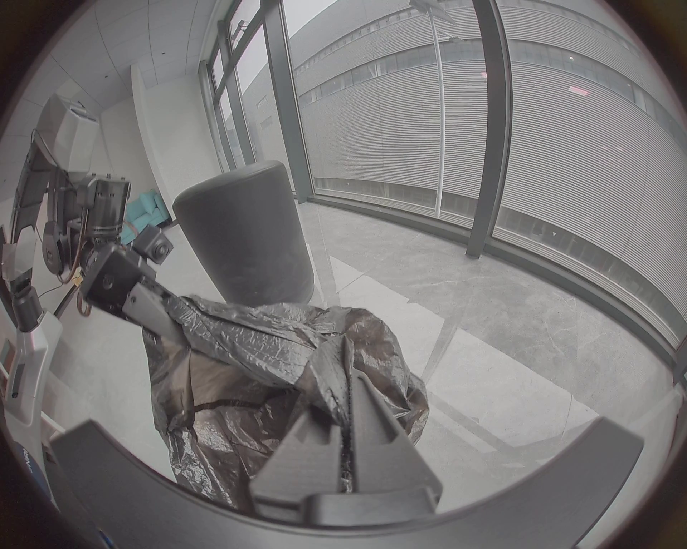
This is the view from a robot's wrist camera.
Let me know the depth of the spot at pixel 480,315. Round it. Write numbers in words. forty-eight centimetres
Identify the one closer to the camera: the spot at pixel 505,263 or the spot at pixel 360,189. the spot at pixel 505,263
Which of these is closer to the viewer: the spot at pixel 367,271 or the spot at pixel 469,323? the spot at pixel 469,323
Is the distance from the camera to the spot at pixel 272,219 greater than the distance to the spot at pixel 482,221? nope
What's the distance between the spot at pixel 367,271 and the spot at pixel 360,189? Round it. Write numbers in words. seventy-five centimetres
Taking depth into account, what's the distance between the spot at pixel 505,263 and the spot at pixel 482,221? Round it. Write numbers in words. twenty-two centimetres
